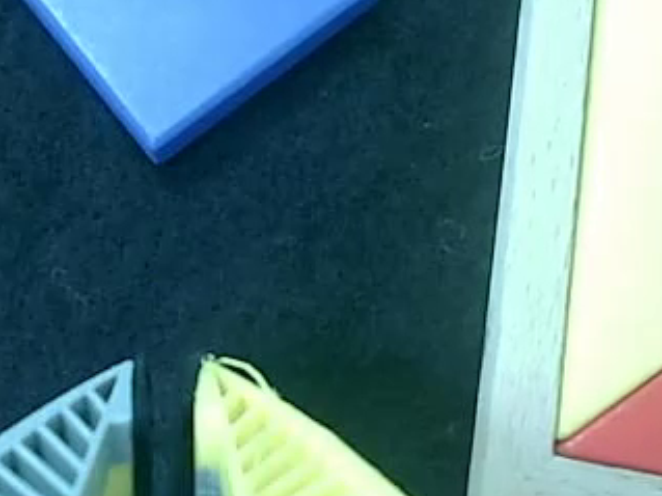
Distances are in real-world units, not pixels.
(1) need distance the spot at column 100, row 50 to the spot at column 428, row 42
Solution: 5.4 centimeters.
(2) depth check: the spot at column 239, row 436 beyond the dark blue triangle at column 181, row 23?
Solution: No.
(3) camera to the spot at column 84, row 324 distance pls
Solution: 14.7 centimeters.
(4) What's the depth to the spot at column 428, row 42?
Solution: 16.1 centimeters.
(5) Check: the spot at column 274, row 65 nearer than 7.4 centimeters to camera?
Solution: No.
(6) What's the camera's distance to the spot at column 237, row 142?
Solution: 15.5 centimeters.
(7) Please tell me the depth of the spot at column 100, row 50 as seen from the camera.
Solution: 14.8 centimeters.
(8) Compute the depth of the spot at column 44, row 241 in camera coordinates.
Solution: 14.9 centimeters.
